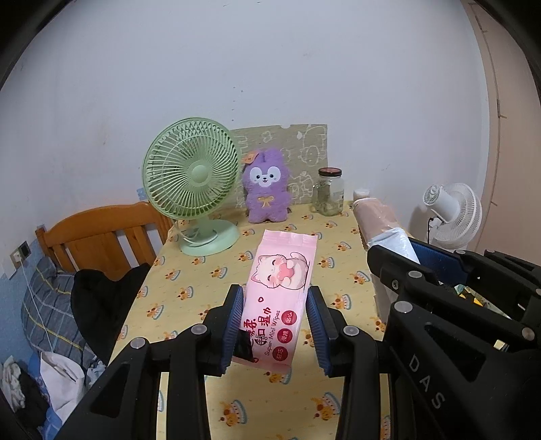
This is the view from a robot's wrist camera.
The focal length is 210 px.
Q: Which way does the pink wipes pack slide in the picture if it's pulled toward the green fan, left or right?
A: left
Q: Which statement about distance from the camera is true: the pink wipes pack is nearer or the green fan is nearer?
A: the pink wipes pack is nearer
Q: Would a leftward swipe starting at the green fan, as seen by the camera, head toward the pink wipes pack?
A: no
